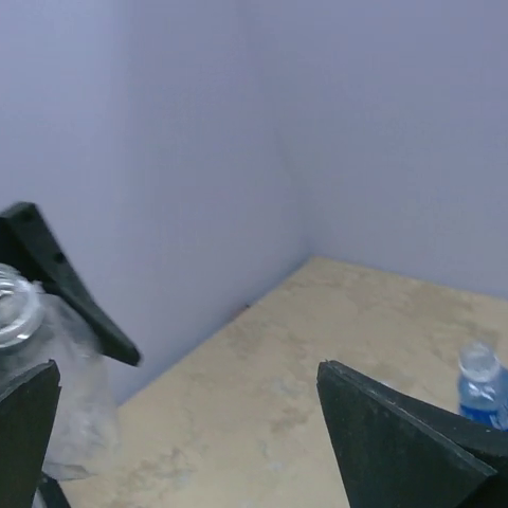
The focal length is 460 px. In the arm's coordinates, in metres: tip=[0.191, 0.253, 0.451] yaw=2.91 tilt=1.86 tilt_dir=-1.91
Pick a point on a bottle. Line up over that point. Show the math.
Bottle: pixel (494, 404)
Going straight down, the gripper lands: below the picture
Error right in the picture ≈ 0.184 m
Error up in the picture ≈ 0.190 m
Picture right, in the arm's axes = (cos(yaw), sin(yaw)) = (cos(2.91), sin(2.91)) = (-0.973, 0.230)
Picture up, in the arm's axes = (-sin(yaw), cos(yaw)) = (-0.230, -0.973)
Move = error right × picture right + error up × picture up = 0.184 × (-0.973, 0.230) + 0.190 × (-0.230, -0.973) = (-0.223, -0.143) m
Target = tip + move = (0.191, 0.253) + (-0.223, -0.143) = (-0.032, 0.110) m
Length of the move = √((-0.223)² + (-0.143)²) = 0.265 m
Already lined up (within 0.02 m)? 0.265 ≥ 0.02, so no
